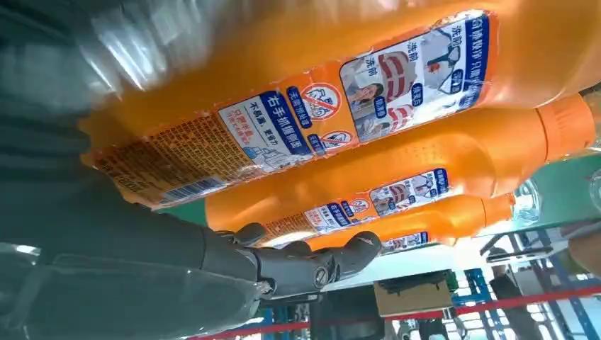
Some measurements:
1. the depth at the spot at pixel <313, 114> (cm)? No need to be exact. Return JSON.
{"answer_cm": 12}
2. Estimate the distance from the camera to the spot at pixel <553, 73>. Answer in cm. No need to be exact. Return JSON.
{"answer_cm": 11}
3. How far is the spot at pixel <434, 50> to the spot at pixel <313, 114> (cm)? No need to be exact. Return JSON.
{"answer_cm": 5}
